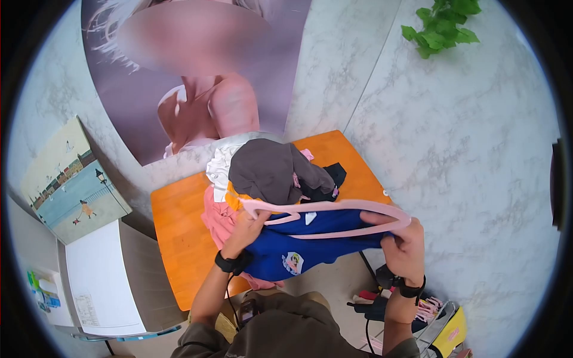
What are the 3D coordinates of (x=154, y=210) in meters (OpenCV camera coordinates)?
(-0.620, 0.121, 0.696)

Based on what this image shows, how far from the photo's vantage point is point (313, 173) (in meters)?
0.81

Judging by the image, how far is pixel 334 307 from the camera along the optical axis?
3.984ft

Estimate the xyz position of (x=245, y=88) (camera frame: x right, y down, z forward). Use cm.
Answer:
(-14.9, -35.4, 60.0)

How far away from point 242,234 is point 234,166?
437 millimetres

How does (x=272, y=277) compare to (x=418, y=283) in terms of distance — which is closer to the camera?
(x=418, y=283)

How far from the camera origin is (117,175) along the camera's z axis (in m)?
0.57

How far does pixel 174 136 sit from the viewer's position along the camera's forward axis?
59.8 centimetres

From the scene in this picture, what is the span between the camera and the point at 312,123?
962mm

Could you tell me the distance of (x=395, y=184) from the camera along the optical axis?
93.4 centimetres

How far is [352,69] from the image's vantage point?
28.48 inches

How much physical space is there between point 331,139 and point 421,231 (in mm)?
1018

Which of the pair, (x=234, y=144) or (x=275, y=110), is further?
(x=234, y=144)

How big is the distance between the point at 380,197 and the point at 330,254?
0.70 metres

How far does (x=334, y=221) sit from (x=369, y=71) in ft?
3.00

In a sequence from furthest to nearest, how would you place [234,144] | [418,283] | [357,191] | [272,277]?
[357,191] → [234,144] → [272,277] → [418,283]

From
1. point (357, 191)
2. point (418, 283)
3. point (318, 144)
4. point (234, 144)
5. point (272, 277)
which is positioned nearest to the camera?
point (418, 283)

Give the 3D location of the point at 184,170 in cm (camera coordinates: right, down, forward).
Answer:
(-48.6, -6.6, 78.3)

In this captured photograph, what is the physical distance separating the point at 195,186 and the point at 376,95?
1.06 meters

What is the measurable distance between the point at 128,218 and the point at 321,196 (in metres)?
1.10

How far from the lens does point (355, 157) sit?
1.05 m

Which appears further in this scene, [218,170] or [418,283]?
[218,170]

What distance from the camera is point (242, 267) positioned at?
404mm
